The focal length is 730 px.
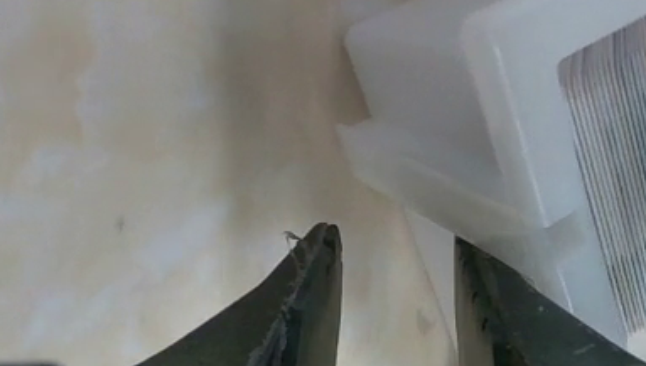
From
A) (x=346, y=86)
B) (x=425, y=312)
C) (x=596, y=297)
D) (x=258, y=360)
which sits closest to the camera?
(x=258, y=360)

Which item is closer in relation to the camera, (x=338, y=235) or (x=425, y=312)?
(x=338, y=235)

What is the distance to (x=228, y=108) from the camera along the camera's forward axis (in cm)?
16.1

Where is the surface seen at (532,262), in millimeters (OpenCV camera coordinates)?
(31, 12, 105)

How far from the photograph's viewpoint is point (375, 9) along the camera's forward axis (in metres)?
0.167

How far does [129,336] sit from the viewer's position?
165 millimetres

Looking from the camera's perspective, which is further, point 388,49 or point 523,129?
point 388,49

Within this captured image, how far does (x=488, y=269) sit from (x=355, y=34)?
0.066m

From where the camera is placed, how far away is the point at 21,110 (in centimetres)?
14.6

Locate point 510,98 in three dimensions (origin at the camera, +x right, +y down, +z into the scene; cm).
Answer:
(2.4, -1.1, 9.1)

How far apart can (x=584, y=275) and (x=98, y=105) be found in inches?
3.93

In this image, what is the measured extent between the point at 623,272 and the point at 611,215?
1.1 cm

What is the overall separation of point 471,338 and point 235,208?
65 mm

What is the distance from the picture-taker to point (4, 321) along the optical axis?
15.5 cm

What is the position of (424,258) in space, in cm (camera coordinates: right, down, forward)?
(2.6, 1.9, 18.8)

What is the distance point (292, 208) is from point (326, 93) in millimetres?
28

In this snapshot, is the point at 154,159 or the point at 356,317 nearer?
the point at 154,159

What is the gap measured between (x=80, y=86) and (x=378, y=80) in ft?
0.199

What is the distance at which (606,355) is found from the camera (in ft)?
0.284

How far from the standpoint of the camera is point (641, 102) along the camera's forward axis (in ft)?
0.395

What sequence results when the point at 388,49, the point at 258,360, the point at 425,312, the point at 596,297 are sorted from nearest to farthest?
the point at 258,360, the point at 596,297, the point at 388,49, the point at 425,312

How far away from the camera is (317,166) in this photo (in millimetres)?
171

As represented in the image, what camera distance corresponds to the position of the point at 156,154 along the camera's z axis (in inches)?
6.21
